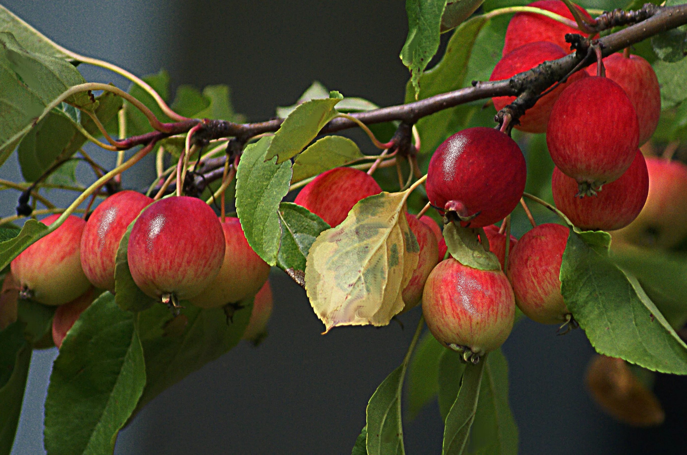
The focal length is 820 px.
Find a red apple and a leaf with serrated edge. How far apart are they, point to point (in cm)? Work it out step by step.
Red apple: pixel (593, 132), depth ~ 24.6 cm
Leaf with serrated edge: pixel (363, 264), depth ~ 25.0 cm
Difference across the image ~ 8.0 cm
Depth difference = 25.0 - 24.6 = 0.4 cm
Total distance = sqrt(difference across the image**2 + depth difference**2) = sqrt(8.0**2 + 0.4**2) = 8.0 cm
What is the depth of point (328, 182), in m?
0.285
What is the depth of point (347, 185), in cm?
28.3
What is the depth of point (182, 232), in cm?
26.3
